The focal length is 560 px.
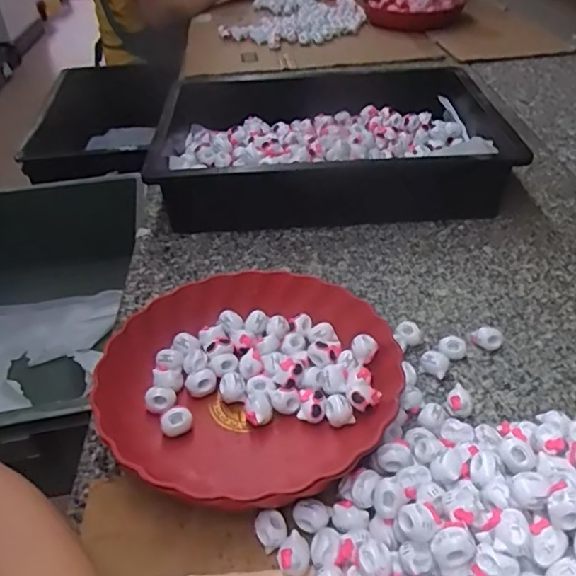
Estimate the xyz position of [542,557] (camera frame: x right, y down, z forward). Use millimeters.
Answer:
(145, 154, 318)

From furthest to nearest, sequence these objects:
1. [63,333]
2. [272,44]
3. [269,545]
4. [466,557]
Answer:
[272,44] → [63,333] → [269,545] → [466,557]

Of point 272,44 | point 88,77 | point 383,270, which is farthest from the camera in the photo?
point 88,77

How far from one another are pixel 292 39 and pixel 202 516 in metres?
1.064

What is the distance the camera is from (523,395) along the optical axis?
19.01 inches

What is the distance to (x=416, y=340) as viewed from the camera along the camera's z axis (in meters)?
0.522

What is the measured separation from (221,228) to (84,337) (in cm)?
31.6

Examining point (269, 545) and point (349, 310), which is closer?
point (269, 545)

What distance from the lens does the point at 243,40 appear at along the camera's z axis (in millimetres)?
1194

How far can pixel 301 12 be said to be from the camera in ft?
4.218

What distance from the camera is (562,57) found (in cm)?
109.1

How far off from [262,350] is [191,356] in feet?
0.209

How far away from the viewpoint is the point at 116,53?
1389 mm

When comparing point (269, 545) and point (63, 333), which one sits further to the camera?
point (63, 333)

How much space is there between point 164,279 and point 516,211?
0.436 meters

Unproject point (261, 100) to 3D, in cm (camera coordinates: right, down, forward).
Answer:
(-4.1, -29.4, 87.1)

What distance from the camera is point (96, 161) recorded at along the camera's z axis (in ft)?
3.181

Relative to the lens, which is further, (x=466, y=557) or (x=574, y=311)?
(x=574, y=311)

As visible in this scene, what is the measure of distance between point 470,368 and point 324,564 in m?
0.233

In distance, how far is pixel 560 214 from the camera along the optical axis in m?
0.687

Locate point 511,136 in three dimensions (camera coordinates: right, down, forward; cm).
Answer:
(25.8, -17.4, 64.3)

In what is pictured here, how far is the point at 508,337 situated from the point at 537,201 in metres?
0.258

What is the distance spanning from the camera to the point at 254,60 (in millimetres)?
1151
